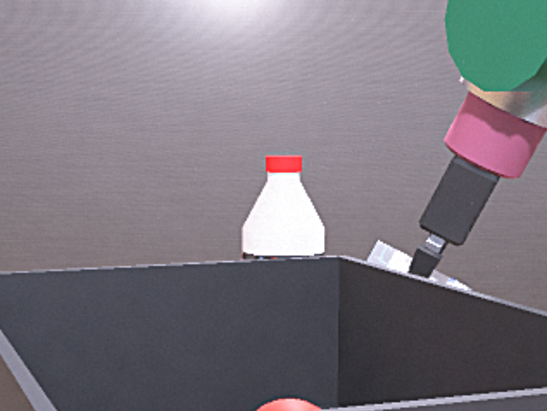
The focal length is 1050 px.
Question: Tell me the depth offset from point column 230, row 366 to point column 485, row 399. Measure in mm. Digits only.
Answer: -383

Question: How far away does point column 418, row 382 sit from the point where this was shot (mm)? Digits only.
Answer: 709

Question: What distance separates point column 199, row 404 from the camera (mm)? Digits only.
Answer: 784

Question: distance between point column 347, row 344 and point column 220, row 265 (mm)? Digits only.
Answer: 118

